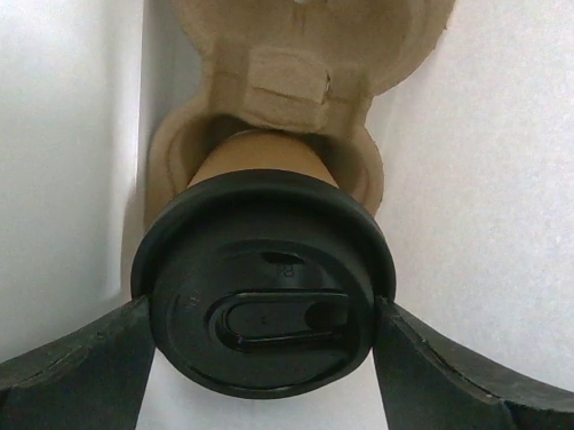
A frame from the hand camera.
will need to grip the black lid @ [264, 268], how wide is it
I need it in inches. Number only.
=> 2.9
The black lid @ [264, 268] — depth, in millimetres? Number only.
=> 127
